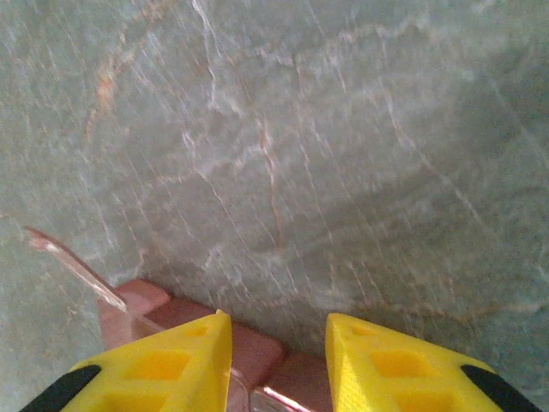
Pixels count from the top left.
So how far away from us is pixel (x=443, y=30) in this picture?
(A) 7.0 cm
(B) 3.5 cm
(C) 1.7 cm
A
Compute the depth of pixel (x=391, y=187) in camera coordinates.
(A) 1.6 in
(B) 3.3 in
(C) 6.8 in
B
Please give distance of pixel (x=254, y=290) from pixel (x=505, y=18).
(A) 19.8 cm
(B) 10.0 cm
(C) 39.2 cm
B
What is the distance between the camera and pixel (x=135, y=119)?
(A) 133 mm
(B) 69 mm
A
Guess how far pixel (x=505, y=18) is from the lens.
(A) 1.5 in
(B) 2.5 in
B
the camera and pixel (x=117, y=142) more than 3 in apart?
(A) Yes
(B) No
A
